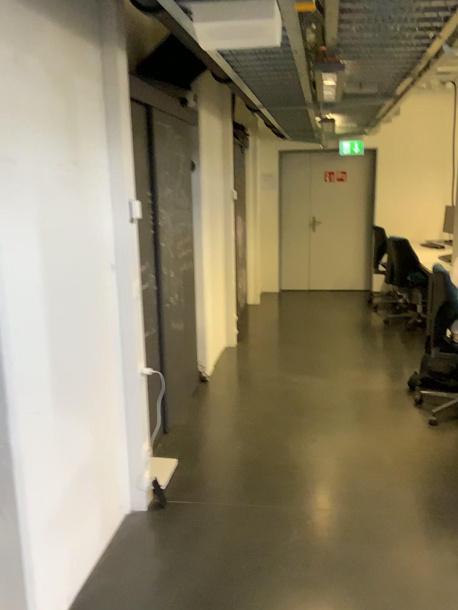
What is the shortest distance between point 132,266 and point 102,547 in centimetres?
127

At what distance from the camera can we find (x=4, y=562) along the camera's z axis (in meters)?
2.12

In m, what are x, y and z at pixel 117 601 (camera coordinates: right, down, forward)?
(-0.43, 1.16, 2.44)

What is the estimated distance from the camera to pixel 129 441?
2.94m

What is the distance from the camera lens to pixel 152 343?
3.87m

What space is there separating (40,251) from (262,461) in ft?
6.64

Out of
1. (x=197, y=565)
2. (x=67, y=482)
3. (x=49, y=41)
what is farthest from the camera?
(x=197, y=565)

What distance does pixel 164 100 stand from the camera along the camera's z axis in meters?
3.85

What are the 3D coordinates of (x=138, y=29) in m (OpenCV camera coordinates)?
(-0.45, -1.36, 3.18)

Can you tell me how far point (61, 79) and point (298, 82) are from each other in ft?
4.76

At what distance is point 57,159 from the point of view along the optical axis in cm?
230

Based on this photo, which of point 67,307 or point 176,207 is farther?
point 176,207

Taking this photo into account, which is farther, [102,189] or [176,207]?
[176,207]

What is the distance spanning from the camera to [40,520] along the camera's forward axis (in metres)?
2.14

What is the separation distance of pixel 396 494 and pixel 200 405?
175 centimetres

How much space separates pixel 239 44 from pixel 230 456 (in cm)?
233

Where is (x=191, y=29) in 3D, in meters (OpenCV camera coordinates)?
(-0.12, -0.87, 2.03)

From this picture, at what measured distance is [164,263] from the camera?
3951mm

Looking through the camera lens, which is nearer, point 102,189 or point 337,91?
point 102,189

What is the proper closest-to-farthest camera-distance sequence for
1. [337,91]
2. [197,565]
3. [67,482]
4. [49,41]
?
[49,41] → [67,482] → [197,565] → [337,91]

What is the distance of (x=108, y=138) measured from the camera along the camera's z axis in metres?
2.80

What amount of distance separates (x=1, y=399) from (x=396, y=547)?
1799 mm

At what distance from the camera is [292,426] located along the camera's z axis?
418cm
